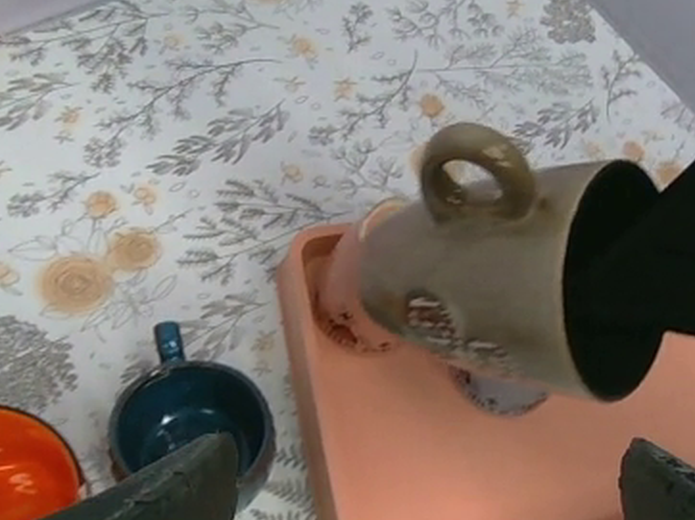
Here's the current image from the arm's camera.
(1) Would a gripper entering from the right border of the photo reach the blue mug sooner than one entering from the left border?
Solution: No.
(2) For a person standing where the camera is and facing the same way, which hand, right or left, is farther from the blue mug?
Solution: Right.
